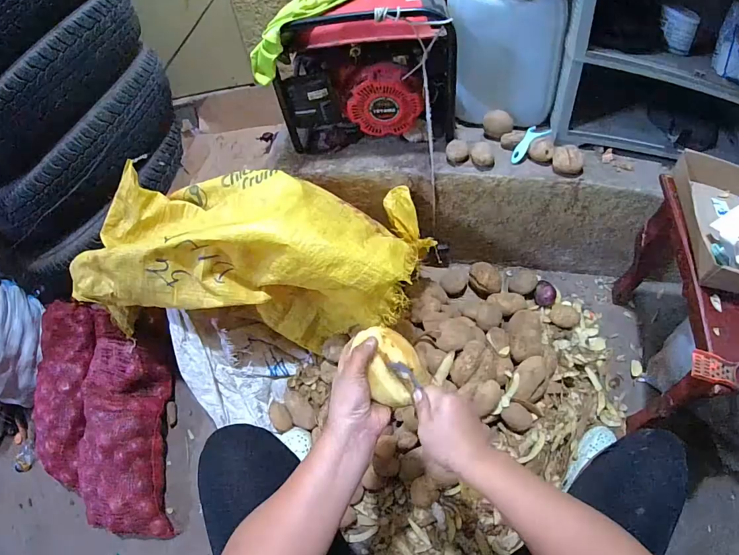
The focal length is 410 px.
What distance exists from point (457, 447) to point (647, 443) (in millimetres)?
227

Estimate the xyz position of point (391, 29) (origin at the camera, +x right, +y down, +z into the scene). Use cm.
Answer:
(2.9, -43.9, 62.4)

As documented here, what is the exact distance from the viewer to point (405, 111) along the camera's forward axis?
0.799 meters

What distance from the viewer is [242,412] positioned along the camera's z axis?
2.765 ft

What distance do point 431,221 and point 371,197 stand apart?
0.491 feet

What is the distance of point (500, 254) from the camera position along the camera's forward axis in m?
1.017

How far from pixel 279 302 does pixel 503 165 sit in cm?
55.5

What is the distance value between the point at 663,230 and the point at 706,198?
0.124m

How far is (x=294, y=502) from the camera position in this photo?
339 millimetres

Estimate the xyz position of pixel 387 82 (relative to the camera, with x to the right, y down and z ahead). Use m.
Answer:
(0.030, -0.390, 0.747)

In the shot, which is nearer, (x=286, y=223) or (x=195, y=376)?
(x=286, y=223)

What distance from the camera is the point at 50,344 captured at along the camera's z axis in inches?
36.74

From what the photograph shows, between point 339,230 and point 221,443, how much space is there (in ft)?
1.321

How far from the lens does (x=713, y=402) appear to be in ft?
2.133

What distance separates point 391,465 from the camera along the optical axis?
0.725 m

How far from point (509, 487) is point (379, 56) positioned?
767 millimetres

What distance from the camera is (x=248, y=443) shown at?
1.530 feet

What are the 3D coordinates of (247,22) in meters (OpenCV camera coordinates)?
(-0.390, -0.782, 1.033)

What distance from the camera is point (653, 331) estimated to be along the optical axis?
867 mm
